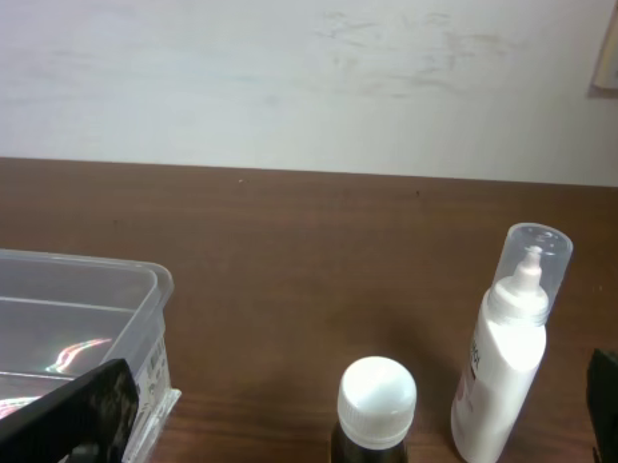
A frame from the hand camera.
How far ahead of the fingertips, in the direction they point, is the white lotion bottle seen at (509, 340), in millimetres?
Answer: Still 97 millimetres.
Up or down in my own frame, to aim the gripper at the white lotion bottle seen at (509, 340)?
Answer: Move the gripper down.
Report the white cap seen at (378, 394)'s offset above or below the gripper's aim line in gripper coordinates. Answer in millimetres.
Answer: You'd move 53 millimetres down.
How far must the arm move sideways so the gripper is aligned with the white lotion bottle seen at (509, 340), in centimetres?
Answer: Estimate: 8.1 centimetres to the right.
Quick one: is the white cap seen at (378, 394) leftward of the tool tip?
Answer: nope
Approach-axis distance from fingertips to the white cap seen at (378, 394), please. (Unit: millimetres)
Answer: That'd be 48 millimetres.
